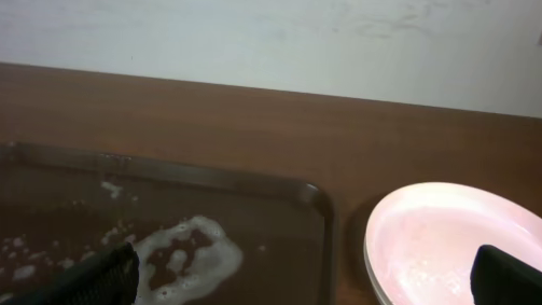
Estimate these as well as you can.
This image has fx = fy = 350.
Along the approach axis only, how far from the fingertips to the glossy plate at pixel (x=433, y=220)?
Projected onto the approach axis, the distance from the fingertips to the glossy plate at pixel (x=433, y=220) comes to 21 centimeters.
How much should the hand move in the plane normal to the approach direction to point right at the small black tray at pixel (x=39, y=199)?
To line the gripper up with the small black tray at pixel (x=39, y=199) in its own frame, it should move 26 centimeters to the left and 13 centimeters down.
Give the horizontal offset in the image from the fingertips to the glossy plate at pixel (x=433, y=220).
To be in line with the glossy plate at pixel (x=433, y=220), the fingertips should slide 13 centimeters to the right.
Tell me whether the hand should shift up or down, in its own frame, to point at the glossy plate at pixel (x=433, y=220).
For pointing at the glossy plate at pixel (x=433, y=220), the required vertical shift in the tool frame is down.
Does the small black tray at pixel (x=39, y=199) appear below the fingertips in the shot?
No.
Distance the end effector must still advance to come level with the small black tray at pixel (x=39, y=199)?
The forward distance from the fingertips along the gripper's axis to the small black tray is 21 centimeters.
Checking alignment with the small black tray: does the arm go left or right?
Relative to the end effector, the small black tray falls on the left.
